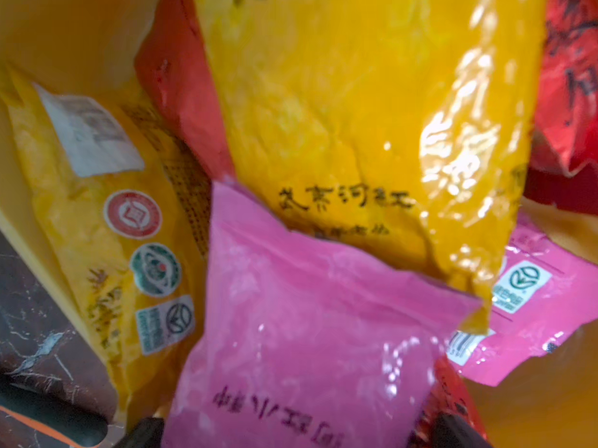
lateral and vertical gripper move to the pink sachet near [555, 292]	Right 0.08m, then up 0.03m
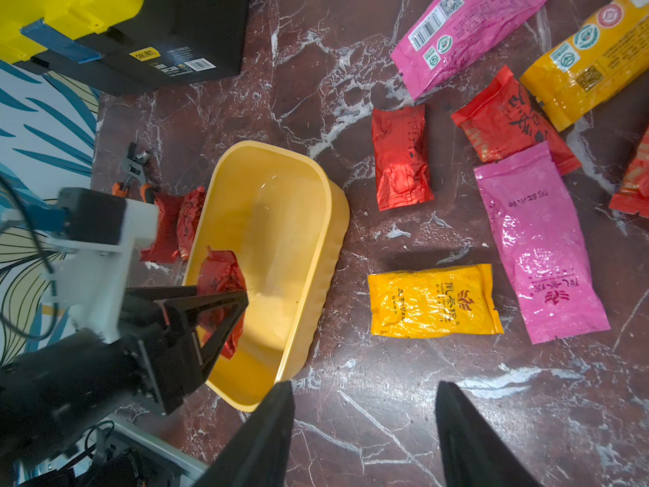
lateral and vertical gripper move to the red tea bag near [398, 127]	Right 0.03m, then up 0.06m
